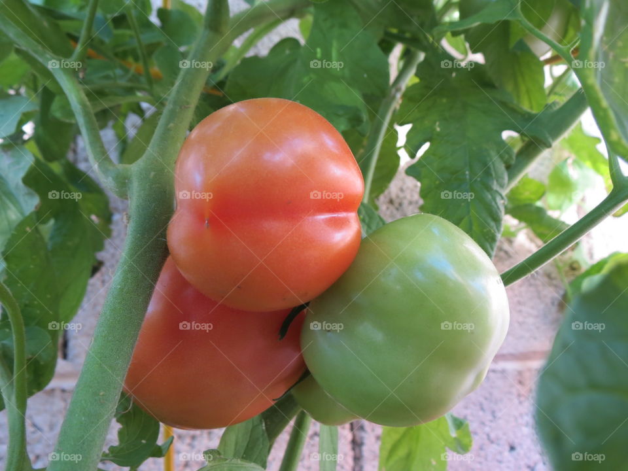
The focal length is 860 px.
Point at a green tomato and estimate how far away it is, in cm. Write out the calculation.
Pixel: (407, 324)
Opposite edges: (342, 404), (473, 241)
Size in pixels = sqrt((473 - 342)^2 + (404 - 241)^2) = 209 px
True size: about 7.1 cm
Depth = focal length * true size / size in pixels = 860 * 7.1 / 209 = 29.2 cm
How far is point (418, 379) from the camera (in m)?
0.28
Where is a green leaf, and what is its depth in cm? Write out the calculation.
Pixel: (462, 148)
Opposite edges: (434, 57), (489, 254)
Size in pixels = sqrt((489 - 434)^2 + (254 - 57)^2) = 205 px
True size: about 8.5 cm
Depth = focal length * true size / size in pixels = 860 * 8.5 / 205 = 35.7 cm
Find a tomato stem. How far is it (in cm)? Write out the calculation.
Pixel: (384, 120)
Opposite edges: (362, 201), (413, 49)
Size in pixels = sqrt((413 - 362)^2 + (201 - 49)^2) = 160 px
True size: about 7.7 cm
Depth = focal length * true size / size in pixels = 860 * 7.7 / 160 = 41.4 cm
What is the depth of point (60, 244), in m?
0.45
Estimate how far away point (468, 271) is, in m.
0.29
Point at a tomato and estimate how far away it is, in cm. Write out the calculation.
Pixel: (265, 206)
Opposite edges: (252, 310), (277, 100)
Size in pixels = sqrt((277 - 252)^2 + (310 - 100)^2) = 211 px
True size: about 6.9 cm
Depth = focal length * true size / size in pixels = 860 * 6.9 / 211 = 28.1 cm
